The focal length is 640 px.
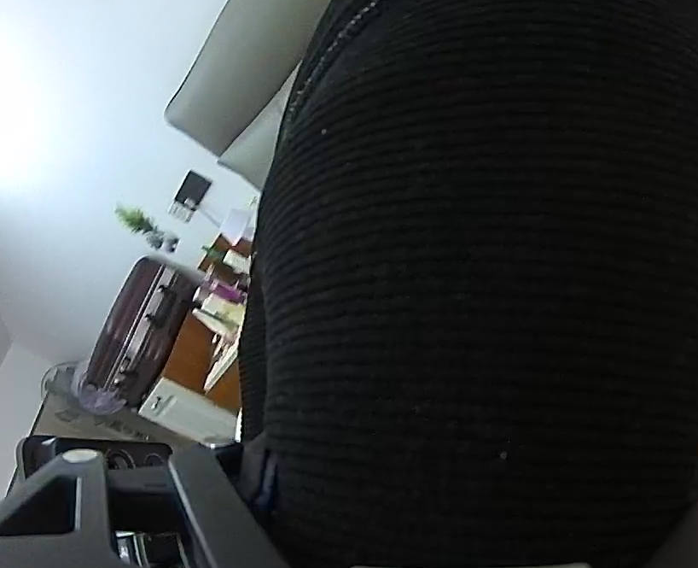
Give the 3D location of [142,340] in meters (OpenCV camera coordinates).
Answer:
(-0.798, 0.213, 2.349)

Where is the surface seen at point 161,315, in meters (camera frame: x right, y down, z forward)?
(-0.734, 0.123, 2.410)

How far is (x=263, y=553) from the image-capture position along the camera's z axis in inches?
2.70

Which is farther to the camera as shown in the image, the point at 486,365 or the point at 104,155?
the point at 104,155

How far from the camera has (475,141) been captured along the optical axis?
81 mm

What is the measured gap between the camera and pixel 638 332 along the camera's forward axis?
76 millimetres

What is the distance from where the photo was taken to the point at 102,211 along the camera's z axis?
2.421 meters

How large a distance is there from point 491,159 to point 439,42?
20 millimetres

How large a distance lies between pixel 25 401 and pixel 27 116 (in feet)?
6.261

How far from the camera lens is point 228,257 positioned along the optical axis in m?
2.328

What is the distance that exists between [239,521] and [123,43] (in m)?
2.015

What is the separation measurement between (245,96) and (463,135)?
1687mm

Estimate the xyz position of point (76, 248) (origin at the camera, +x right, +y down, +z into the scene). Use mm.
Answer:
(-1214, -143, 2633)

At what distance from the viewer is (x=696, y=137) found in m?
0.079

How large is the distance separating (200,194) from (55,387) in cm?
167.8

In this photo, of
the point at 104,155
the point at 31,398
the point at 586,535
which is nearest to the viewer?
the point at 586,535

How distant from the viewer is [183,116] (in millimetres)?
1821

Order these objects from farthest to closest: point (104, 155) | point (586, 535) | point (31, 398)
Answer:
1. point (31, 398)
2. point (104, 155)
3. point (586, 535)

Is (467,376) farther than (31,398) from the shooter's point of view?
No

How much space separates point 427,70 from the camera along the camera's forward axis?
3.35 inches

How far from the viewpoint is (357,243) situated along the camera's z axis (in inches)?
3.46

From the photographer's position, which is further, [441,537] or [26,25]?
[26,25]

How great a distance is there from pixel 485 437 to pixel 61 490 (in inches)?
2.43
